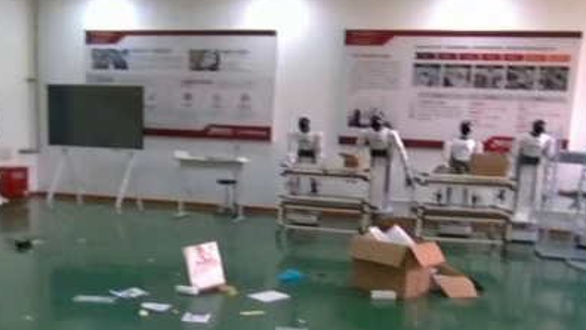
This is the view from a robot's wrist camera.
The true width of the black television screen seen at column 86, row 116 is 852 millimetres.
